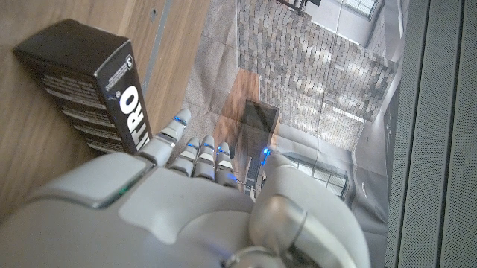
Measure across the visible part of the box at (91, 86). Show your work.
Actual size ≈ 6.5 cm
Endpoints: (61, 111), (133, 53)
Size in pixels = √((133 - 61)² + (111 - 53)²) = 92 px
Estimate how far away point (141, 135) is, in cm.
17.4
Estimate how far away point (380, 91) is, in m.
0.68
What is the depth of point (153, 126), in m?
0.32
